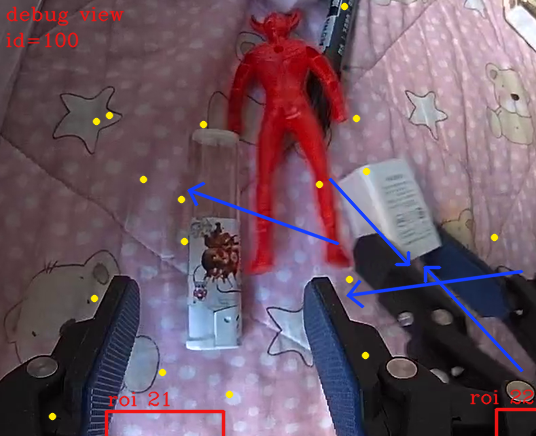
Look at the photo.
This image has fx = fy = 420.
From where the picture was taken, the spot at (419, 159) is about 201 mm away.
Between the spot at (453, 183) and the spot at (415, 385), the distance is 154 mm.
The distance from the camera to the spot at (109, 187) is 145 mm.
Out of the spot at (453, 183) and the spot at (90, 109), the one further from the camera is the spot at (453, 183).
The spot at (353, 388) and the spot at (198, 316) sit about 75 mm from each other.
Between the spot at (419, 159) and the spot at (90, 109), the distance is 155 mm.
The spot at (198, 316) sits 142 mm from the camera.
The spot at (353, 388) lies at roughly 80 mm from the camera.
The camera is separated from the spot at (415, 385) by 78 mm.
